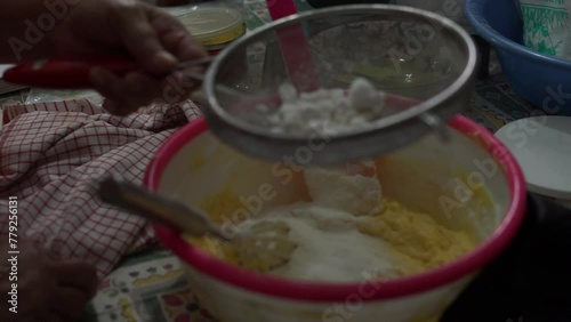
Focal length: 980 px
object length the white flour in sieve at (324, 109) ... 3.9 inches
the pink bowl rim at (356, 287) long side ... 10.4 inches
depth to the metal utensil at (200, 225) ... 30.5 inches
